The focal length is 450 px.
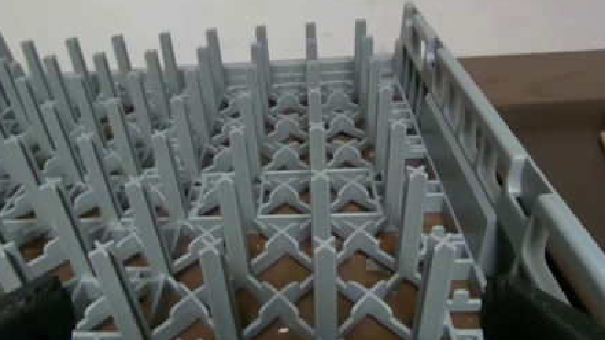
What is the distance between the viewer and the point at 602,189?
0.37 m

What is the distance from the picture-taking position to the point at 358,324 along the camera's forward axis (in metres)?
0.27

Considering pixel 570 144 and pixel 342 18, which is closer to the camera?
pixel 570 144

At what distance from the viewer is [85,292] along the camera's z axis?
0.29m

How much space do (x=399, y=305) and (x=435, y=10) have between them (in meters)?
0.42

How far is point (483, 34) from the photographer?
58.6cm

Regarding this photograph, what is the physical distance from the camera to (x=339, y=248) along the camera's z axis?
313mm

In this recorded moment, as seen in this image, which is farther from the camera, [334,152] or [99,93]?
[99,93]

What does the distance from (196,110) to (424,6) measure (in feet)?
1.09

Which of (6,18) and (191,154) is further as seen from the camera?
(6,18)

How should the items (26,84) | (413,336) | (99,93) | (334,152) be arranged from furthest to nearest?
1. (99,93)
2. (26,84)
3. (334,152)
4. (413,336)

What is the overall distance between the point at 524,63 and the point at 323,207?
0.44 meters

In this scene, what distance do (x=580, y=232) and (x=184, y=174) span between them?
0.925ft

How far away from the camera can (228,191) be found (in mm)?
250

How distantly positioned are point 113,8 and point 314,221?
1.475 ft

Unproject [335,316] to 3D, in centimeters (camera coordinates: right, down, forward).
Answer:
(1.6, 7.1, 22.5)

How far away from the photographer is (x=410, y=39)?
45.3 cm

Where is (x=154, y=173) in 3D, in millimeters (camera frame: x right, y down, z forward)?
(-129, 3, 380)

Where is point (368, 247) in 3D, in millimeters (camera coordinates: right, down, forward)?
(43, 52, 307)

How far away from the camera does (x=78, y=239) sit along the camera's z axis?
27.1cm

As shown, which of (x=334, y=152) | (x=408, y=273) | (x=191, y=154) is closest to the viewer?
(x=408, y=273)

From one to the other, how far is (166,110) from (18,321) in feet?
1.31

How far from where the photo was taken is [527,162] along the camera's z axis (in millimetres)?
238
